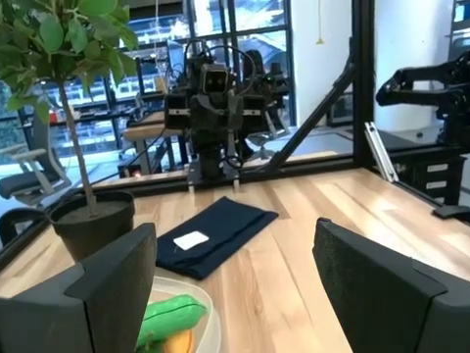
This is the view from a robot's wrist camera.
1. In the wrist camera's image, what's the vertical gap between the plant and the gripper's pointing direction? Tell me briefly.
8.1 cm up in the tool frame.
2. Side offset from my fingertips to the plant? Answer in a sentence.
It's 19.7 cm left.
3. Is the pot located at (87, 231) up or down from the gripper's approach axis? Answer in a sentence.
Go down.
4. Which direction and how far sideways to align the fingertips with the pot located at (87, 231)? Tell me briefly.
Should be 16.3 cm left.
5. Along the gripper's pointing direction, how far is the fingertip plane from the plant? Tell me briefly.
28.8 cm from the fingertips.
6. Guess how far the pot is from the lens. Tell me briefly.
Approximately 41.7 cm.
